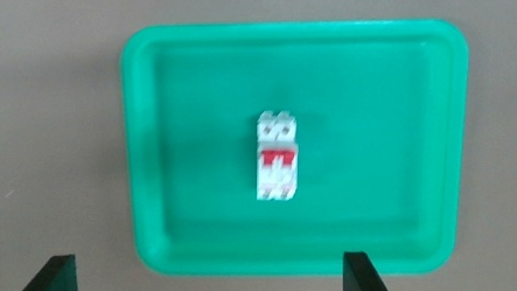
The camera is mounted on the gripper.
* **tool-frame move to the tray located at column 372, row 89:** Right: 150 millimeters, then up: 32 millimeters, then forward: 302 millimeters.
